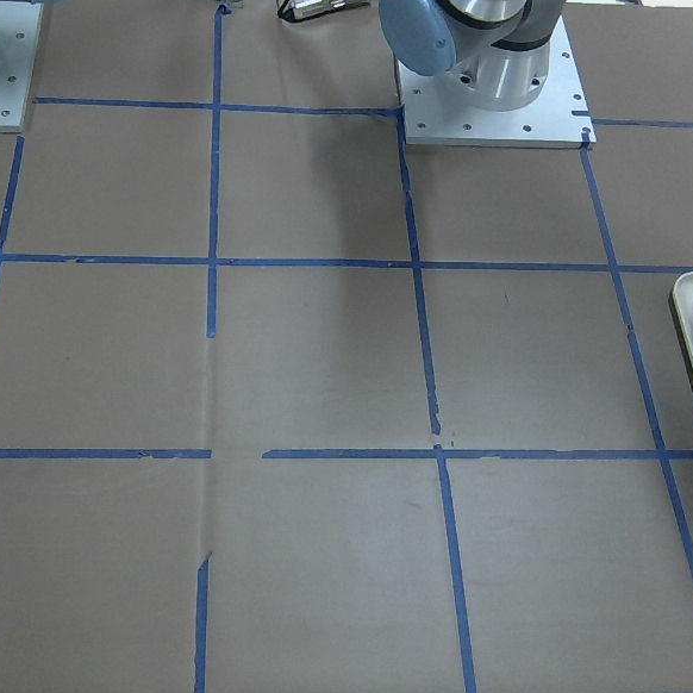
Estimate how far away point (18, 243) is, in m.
0.971
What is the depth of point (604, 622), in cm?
78.7
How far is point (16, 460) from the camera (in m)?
0.837
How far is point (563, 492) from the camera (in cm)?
85.3
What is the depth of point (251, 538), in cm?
81.0
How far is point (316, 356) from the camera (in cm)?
91.0
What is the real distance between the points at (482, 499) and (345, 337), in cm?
22.9
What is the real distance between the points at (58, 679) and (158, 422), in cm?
25.9
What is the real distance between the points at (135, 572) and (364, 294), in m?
0.395
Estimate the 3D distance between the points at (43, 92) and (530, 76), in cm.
63.6
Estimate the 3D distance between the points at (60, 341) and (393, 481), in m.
0.389
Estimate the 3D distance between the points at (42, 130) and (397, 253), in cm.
47.2
